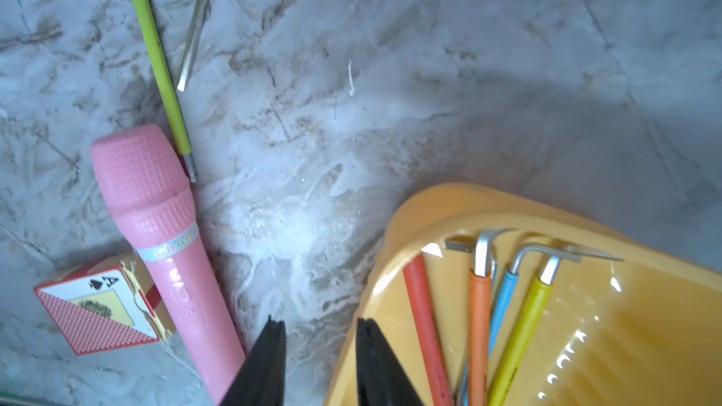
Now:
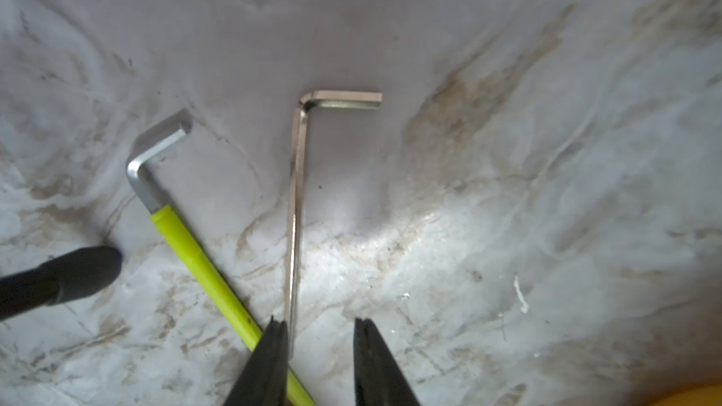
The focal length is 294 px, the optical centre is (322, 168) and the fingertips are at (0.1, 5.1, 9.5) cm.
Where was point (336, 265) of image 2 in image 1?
[233, 14]
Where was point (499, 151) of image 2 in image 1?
out of view
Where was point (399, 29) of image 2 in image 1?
out of view
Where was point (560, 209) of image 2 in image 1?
[385, 9]
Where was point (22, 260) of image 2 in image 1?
out of view
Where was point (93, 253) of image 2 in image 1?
out of view
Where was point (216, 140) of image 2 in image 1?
out of view
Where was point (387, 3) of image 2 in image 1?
out of view
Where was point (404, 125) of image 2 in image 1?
out of view
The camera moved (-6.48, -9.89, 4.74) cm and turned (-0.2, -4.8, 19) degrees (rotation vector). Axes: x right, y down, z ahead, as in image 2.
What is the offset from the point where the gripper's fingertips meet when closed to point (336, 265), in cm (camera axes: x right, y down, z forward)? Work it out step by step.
In image 1: (233, 14)
Lens distortion: small, but non-square pixels can throw off triangulation
Depth ≈ 12.0 cm
Right of the camera ≈ 0.6 cm
Down from the camera ≈ 3.7 cm
Offset = (right, down, depth) - fingertips = (0.6, 3.7, 12.0) - (0.1, 5.1, 9.5) = (0.5, -1.4, 2.5) cm
Would closing now pinch that exact spot? no
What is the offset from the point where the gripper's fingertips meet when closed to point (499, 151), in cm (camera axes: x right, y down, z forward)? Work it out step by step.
In image 1: out of view, so can't triangulate
Depth ≈ 9.7 cm
Right of the camera = (x - centre x) · depth / focal length = (499 - 322) · 9.7 / 294 = 5.8 cm
Down from the camera = (y - centre y) · depth / focal length = (151 - 168) · 9.7 / 294 = -0.6 cm
Offset = (right, down, depth) - fingertips = (5.8, -0.6, 9.7) - (0.1, 5.1, 9.5) = (5.7, -5.7, 0.2) cm
Would closing now pinch that exact spot? no
